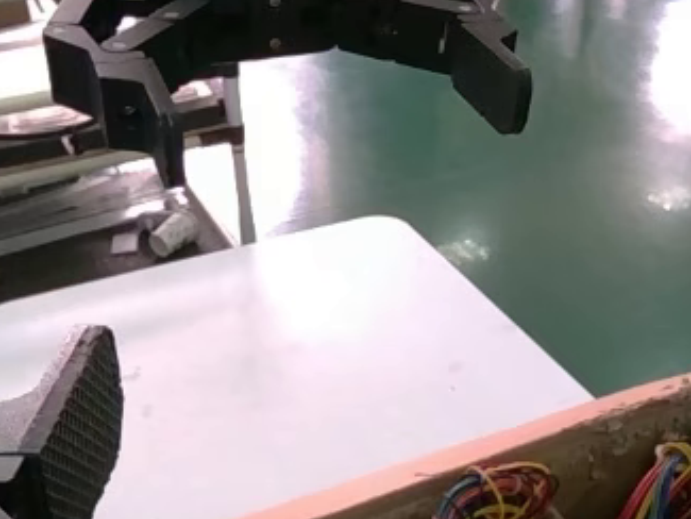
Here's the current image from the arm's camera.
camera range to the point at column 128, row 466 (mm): 904
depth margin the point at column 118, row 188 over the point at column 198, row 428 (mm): 1152
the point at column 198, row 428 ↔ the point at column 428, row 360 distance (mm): 266
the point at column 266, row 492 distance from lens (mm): 868
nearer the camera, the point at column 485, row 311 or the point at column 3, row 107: point at column 485, row 311
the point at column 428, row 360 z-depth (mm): 1036
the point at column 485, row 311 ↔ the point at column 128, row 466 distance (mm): 457
